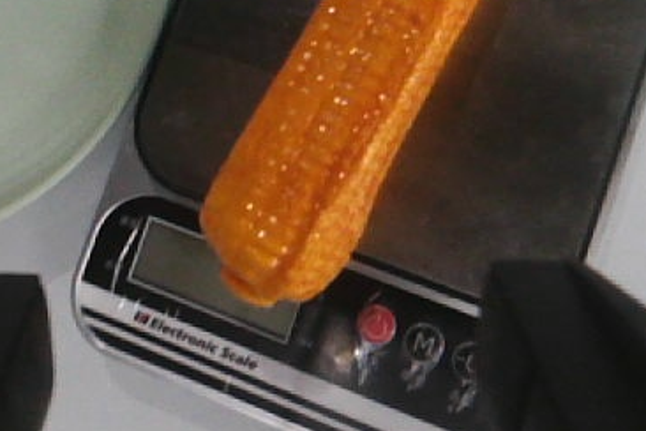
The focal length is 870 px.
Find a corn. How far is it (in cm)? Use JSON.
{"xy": [364, 89], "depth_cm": 21.8}
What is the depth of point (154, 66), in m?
0.269
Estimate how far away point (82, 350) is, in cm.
29.7
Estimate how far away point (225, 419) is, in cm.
28.8
